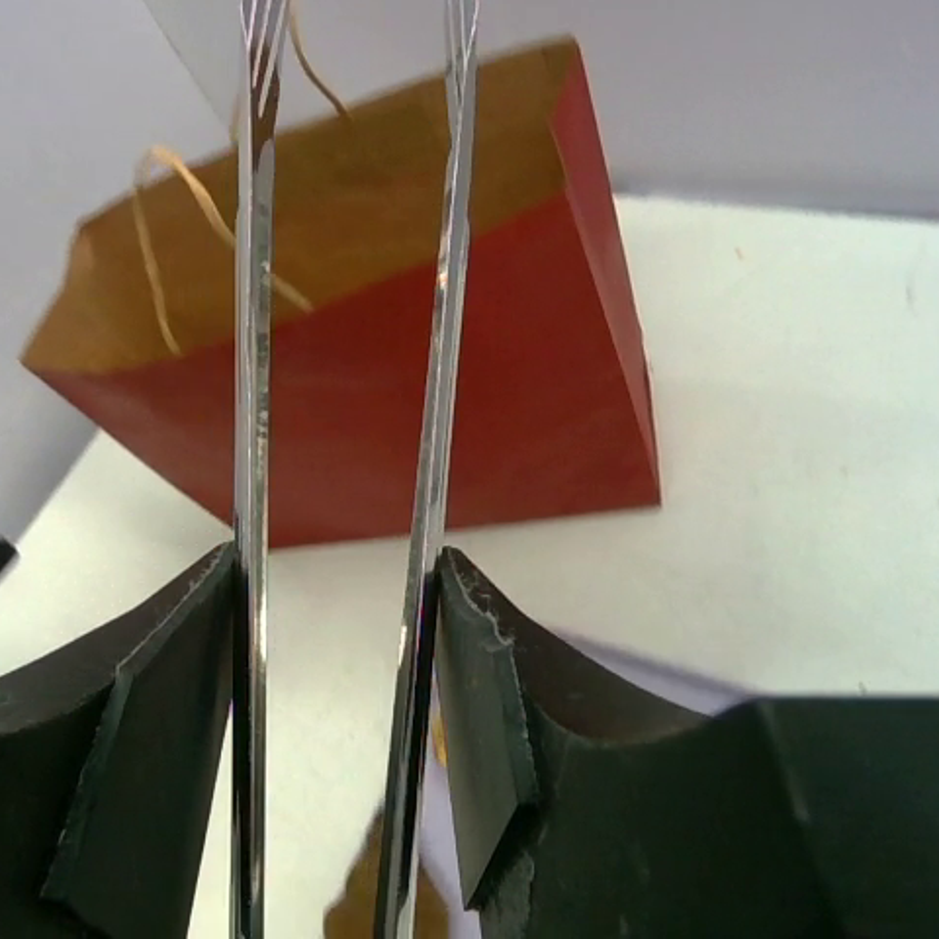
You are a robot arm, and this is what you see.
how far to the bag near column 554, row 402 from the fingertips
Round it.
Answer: Approx. 30 cm
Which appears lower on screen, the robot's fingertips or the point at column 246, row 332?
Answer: The robot's fingertips
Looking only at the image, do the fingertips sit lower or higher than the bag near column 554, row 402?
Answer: Lower
